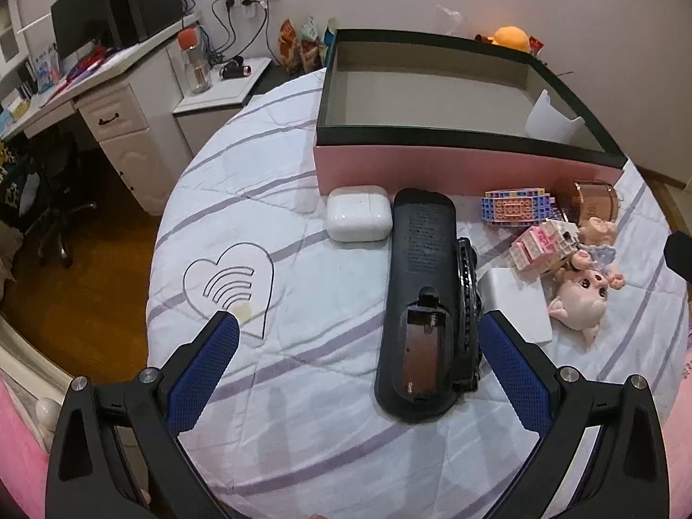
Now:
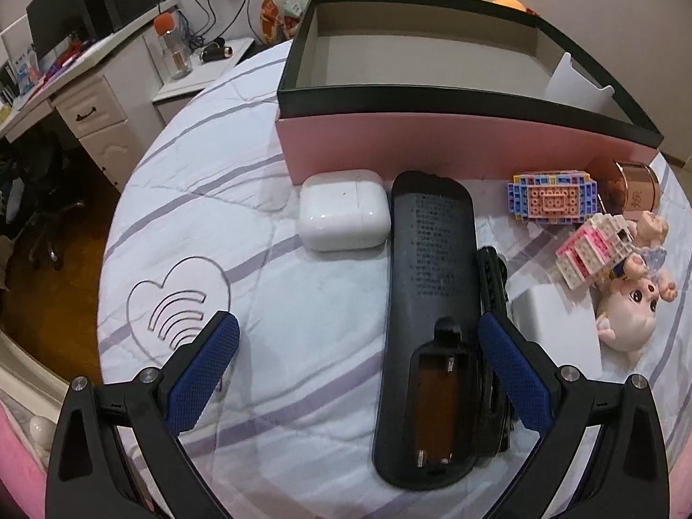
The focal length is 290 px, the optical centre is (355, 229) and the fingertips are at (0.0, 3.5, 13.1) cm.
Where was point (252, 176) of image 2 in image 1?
[289, 187]
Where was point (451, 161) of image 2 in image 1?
[441, 181]
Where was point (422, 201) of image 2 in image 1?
[415, 209]
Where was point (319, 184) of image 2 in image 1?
[342, 194]
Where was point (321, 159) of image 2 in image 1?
[344, 176]
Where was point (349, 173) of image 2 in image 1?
[363, 187]
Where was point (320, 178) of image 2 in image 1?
[342, 190]
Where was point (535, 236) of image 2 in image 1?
[504, 238]
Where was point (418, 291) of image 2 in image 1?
[408, 269]
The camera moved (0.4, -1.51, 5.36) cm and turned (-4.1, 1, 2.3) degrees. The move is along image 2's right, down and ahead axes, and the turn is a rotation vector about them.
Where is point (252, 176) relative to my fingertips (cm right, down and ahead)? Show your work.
Match in image 1: (289, 187)
Lens distortion: too large to triangulate
Depth by eye ≈ 15.9 cm
Right of the camera ≈ -6.0 cm
Down from the camera ≈ -3.1 cm
Offset = (right, down, depth) - fingertips = (-6.0, -3.1, 15.9) - (0.0, 3.5, 13.1) = (-6.0, -6.6, 2.8) cm
Between the fingers? no
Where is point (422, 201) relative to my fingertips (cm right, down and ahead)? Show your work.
Match in image 1: (415, 209)
Lens distortion: small
Corrected for the turn = (415, 209) rotated by (4.1, -1, -2.3) degrees = (409, 186)
Parallax in y = 186 - 201 = -15 px
Pixels from centre = 186 - 229 = -43 px
Depth = (focal length × move down - pixels from centre × move ahead) / parallax = (290 × (-1.51) - (-43) × 5.36) / (-15) = (-437.9 - (-230.48)) / (-15) = -207.42 / (-15) = 13.8 cm
Right of the camera = (x - centre x) × depth / focal length = (422 - 355) × 13.8 / 290 = 3.2 cm
Down from the camera = (y - centre y) × depth / focal length = (201 - 229) × 13.8 / 290 = -1.3 cm
Offset = (right, down, depth) - fingertips = (3.2, -1.3, 13.8) - (0.0, 3.5, 13.1) = (3.2, -4.8, 0.7) cm
Between the fingers? no
